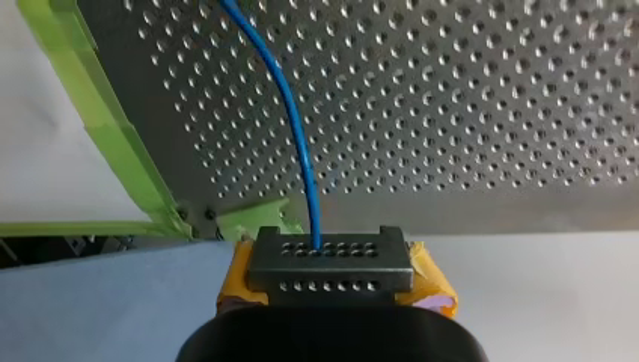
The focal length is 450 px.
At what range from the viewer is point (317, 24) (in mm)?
294

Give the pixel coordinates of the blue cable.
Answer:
(293, 116)

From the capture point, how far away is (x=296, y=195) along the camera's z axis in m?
0.417

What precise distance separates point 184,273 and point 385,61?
0.333 meters

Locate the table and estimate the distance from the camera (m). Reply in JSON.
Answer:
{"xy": [489, 91], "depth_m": 0.320}

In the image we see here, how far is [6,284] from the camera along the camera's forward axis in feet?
1.637

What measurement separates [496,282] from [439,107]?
0.379 m

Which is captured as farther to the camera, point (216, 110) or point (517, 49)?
point (216, 110)

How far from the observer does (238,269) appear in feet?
0.394

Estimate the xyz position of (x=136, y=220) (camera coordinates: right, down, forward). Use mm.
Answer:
(-196, 29, 481)

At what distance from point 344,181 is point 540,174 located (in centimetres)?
15.9

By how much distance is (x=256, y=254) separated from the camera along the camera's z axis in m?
0.119

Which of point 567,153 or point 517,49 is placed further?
point 567,153

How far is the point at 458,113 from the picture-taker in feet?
1.094

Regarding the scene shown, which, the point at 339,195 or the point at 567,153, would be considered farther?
the point at 339,195

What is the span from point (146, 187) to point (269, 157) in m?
0.132

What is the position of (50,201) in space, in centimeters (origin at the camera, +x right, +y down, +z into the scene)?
(-27.9, 0.8, 47.0)

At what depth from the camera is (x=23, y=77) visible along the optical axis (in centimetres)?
35.3

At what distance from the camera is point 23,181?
453 millimetres
